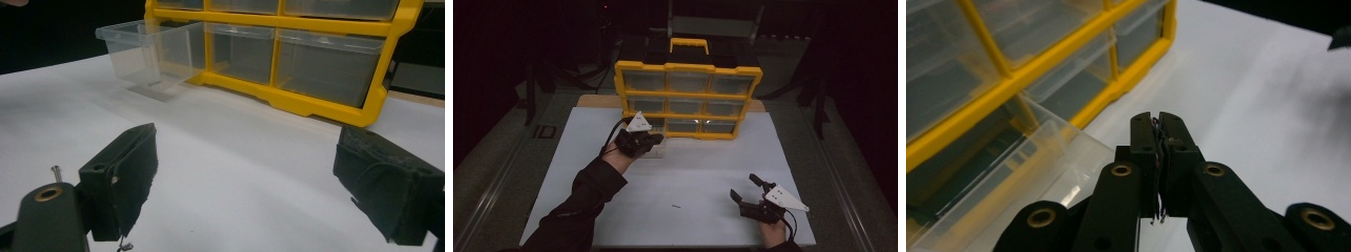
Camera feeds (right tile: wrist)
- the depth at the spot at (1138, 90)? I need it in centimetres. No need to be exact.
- about 34 cm
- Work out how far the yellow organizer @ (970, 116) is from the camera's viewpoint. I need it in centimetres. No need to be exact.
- about 17 cm
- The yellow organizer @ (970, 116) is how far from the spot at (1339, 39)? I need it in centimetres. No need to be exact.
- about 36 cm
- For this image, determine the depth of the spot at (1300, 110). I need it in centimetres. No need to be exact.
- about 31 cm
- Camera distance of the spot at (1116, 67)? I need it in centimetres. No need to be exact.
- about 30 cm
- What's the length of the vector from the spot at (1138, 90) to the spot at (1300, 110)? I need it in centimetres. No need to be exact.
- about 22 cm
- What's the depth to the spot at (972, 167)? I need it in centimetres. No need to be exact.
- about 25 cm
